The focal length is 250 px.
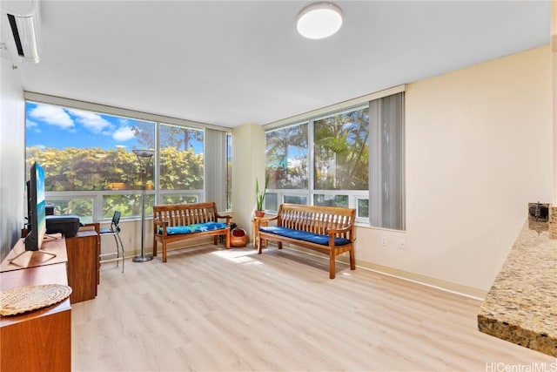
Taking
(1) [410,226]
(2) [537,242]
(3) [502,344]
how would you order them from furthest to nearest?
(1) [410,226] → (3) [502,344] → (2) [537,242]

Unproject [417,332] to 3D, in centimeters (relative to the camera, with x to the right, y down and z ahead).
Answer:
(110, 116, 202)

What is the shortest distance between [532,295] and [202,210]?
15.5ft

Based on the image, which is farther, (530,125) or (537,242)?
(530,125)

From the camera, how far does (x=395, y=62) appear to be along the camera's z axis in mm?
2549

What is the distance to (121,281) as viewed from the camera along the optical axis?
3.08 metres

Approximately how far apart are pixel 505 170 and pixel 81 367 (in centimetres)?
382

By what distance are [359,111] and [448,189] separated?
1.64 meters

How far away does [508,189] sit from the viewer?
2.47 meters

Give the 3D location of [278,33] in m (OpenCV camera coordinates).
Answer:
(0.00, -1.24, 2.06)

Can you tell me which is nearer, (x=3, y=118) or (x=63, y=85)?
(x=3, y=118)

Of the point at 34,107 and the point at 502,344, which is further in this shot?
the point at 34,107

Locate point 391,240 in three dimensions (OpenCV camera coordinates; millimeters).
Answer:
(1454, 708, 3285)

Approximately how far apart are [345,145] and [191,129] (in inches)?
116

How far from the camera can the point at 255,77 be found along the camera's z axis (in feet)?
9.48

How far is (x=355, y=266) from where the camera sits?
356cm

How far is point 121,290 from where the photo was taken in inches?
111

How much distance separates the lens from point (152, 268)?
3576 mm

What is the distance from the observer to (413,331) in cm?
204

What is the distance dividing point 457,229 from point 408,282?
0.83 metres

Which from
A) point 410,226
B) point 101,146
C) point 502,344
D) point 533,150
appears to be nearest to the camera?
point 502,344

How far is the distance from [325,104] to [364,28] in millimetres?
1918

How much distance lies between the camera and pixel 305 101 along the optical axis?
3.74m
